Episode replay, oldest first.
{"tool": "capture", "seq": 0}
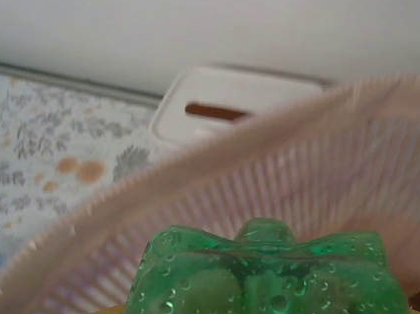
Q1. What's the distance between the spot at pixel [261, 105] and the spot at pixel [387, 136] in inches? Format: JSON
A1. {"value_in": 11}

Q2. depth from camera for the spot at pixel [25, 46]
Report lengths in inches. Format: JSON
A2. {"value_in": 28}

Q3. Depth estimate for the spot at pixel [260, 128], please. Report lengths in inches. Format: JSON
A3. {"value_in": 6}

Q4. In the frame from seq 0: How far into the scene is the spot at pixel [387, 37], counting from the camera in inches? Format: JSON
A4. {"value_in": 15}

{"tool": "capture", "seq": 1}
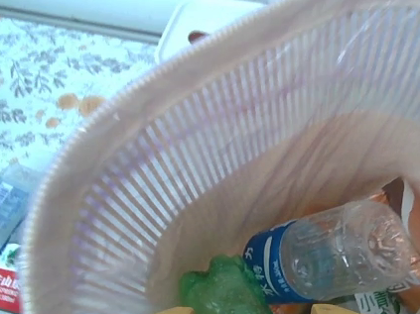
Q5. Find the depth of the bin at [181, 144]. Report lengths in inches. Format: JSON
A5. {"value_in": 8}

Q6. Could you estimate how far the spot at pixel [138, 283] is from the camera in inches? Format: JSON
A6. {"value_in": 8}

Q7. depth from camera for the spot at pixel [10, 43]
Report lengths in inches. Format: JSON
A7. {"value_in": 26}

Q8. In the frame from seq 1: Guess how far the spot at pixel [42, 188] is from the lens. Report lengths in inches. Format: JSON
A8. {"value_in": 6}

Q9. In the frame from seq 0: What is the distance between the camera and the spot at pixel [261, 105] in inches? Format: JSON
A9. {"value_in": 18}

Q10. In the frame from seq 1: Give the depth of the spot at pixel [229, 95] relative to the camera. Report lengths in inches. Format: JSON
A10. {"value_in": 8}

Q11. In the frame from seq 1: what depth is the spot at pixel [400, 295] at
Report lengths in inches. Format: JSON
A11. {"value_in": 11}

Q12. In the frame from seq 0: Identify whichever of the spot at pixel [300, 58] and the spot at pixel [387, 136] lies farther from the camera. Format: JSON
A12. {"value": "spot at pixel [300, 58]"}

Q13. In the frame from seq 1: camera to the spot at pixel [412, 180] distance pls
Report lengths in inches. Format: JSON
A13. {"value_in": 11}

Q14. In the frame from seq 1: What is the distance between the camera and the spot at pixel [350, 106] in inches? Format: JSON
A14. {"value_in": 10}

